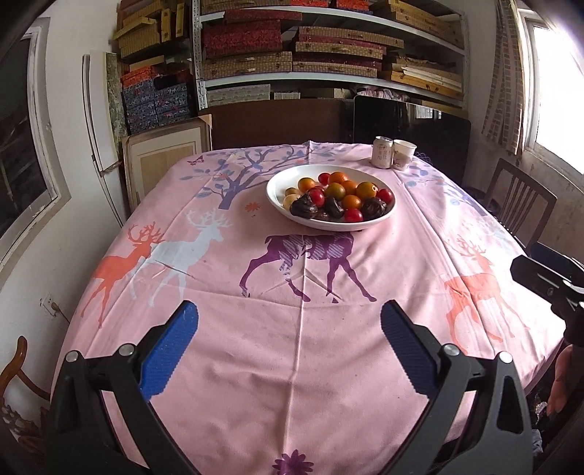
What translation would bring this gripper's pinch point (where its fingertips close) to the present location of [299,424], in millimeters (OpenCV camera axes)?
(10, 119, 12)

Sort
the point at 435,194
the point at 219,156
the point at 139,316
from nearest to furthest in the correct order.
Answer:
the point at 139,316
the point at 435,194
the point at 219,156

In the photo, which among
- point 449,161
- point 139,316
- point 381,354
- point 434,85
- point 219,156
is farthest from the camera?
point 449,161

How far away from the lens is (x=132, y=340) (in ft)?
0.66

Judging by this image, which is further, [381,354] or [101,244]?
[101,244]

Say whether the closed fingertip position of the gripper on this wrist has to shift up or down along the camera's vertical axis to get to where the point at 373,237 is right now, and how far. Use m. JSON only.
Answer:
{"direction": "up", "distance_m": 0.040}

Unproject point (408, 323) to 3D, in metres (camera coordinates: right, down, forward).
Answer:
(0.051, 0.035, 0.081)

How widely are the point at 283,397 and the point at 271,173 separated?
0.52 metres

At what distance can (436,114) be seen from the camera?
1067 mm

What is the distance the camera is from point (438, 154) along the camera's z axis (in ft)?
3.99

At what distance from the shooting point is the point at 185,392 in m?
0.17

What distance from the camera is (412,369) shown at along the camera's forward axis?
0.07m

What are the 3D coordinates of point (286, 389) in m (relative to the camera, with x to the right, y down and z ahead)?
(-0.002, 0.133, 0.170)

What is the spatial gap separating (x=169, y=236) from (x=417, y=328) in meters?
0.39

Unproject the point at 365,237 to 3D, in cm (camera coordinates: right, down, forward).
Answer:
(12.6, -0.5, 35.8)

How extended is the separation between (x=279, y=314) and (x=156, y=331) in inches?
7.31

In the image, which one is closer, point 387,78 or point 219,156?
point 219,156

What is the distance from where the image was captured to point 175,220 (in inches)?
15.70

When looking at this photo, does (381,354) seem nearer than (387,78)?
Yes

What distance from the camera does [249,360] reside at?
0.20 m

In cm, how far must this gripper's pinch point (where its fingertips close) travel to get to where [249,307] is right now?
14.4

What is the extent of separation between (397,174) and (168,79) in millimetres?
1587

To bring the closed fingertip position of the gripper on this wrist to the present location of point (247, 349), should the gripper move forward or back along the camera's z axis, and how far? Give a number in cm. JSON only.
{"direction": "forward", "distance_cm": 8.4}

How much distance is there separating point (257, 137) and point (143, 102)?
87.3cm

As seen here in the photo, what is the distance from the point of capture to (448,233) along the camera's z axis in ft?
1.17

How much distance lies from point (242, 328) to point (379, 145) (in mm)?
594

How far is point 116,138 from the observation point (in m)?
1.06
